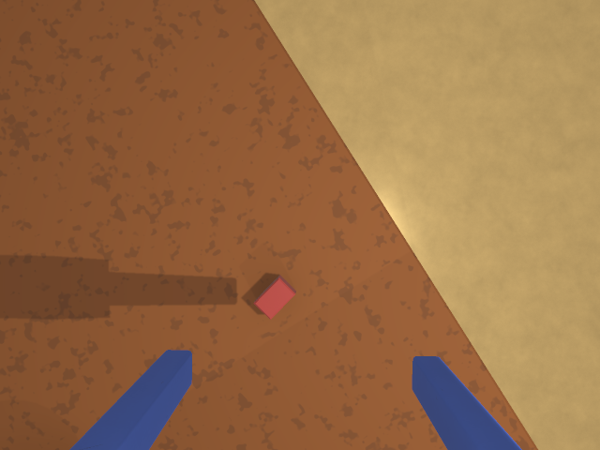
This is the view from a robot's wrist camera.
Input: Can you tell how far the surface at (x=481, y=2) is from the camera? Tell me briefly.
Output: The surface at (x=481, y=2) has a depth from the camera of 41.7 inches.
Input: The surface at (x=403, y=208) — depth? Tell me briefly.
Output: Relative to the camera, the surface at (x=403, y=208) sits at a depth of 41.7 inches.
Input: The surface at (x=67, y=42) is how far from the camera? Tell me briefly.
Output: The range from the camera to the surface at (x=67, y=42) is 12.1 inches.
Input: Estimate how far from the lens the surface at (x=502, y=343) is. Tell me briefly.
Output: Measured from the camera, the surface at (x=502, y=343) is 41.7 inches away.
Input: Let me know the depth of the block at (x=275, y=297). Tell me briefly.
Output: The block at (x=275, y=297) lies at roughly 11.4 inches from the camera.
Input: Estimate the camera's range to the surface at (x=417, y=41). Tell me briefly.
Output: In camera coordinates, the surface at (x=417, y=41) has a depth of 41.7 inches.
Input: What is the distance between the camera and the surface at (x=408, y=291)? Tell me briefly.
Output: The estimated depth of the surface at (x=408, y=291) from the camera is 12.1 inches.
